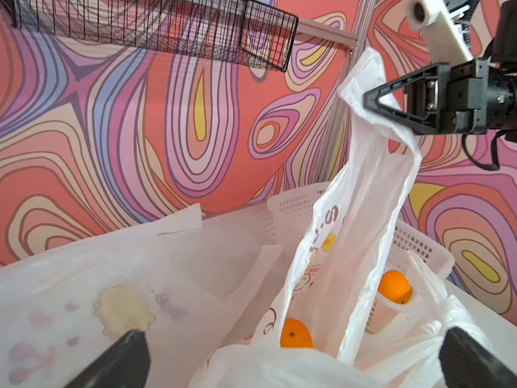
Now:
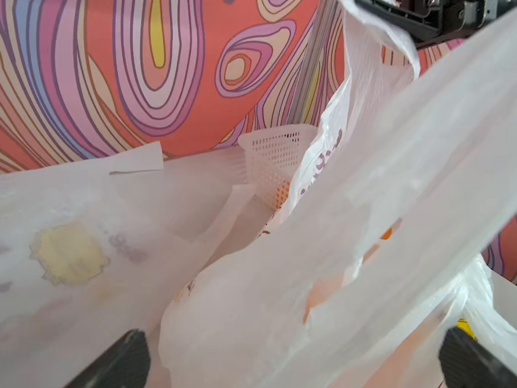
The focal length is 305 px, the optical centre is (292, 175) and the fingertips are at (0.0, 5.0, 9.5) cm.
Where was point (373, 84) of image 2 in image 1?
[380, 167]
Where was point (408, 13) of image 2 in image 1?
[409, 115]
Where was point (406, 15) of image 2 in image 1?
[407, 117]
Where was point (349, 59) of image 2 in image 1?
[356, 148]
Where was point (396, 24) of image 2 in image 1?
[400, 123]
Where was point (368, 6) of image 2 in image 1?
[375, 110]
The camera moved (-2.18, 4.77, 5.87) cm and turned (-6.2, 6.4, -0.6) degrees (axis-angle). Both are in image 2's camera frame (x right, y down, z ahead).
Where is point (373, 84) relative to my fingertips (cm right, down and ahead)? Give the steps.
Match in image 1: (380, 167)
Lens distortion: small, but non-square pixels can throw off triangulation
Depth by eye ≈ 29.8 cm
Right of the camera ≈ 7.9 cm
Down from the camera ≈ -8.4 cm
Offset = (right, down, depth) - fingertips = (7.9, -8.4, 29.8) - (0.0, 5.0, 9.5) = (7.9, -13.4, 20.3) cm
Between the fingers? no
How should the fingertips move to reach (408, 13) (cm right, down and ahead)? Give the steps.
Match in image 1: (409, 115)
Lens distortion: small, but non-square pixels can throw off triangulation
Depth by eye ≈ 26.1 cm
Right of the camera ≈ 10.0 cm
Down from the camera ≈ -13.1 cm
Offset = (right, down, depth) - fingertips = (10.0, -13.1, 26.1) - (0.0, 5.0, 9.5) = (10.0, -18.1, 16.6) cm
Between the fingers? no
